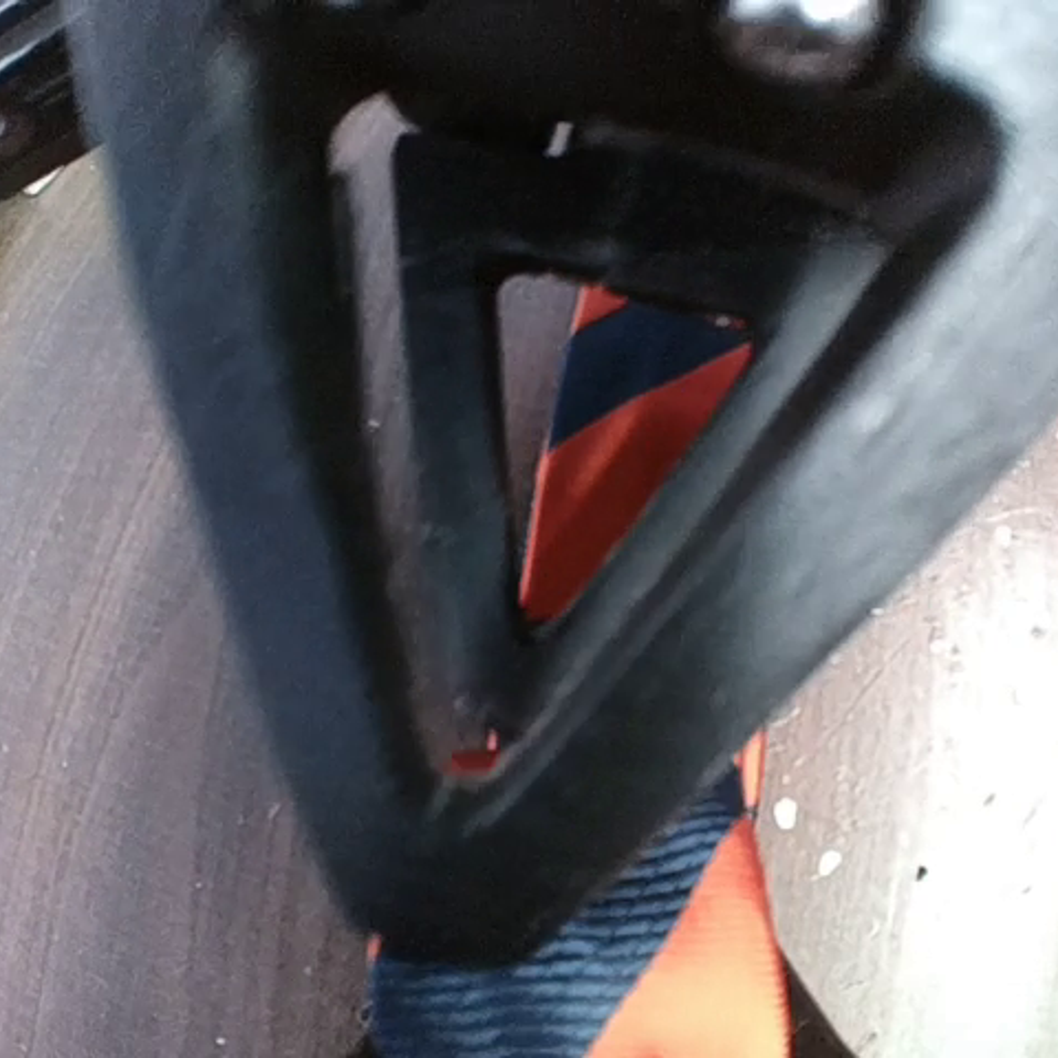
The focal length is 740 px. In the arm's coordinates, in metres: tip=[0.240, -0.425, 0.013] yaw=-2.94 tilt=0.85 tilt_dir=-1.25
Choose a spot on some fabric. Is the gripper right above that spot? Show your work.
Fabric: pixel (666, 970)
Spot straight below the gripper: (602, 936)
Offset right in the image ≈ 0.011 m
Offset up in the image ≈ 0.001 m
Image right, in the arm's axes = (cos(yaw), sin(yaw)) = (cos(-2.94), sin(-2.94)) = (-0.980, -0.200)
Image up, in the arm's axes = (-sin(yaw), cos(yaw)) = (0.200, -0.980)
Move = offset right × image right + offset up × image up = 0.011 × (-0.980, -0.200) + 0.001 × (0.200, -0.980) = (-0.011, -0.003) m
Target = tip + move = (0.240, -0.425) + (-0.011, -0.003) = (0.229, -0.428) m
Distance to move = √((-0.011)² + (-0.003)²) = 0.011 m
Lined up (within 0.02 m)? 0.011 < 0.02, so yes
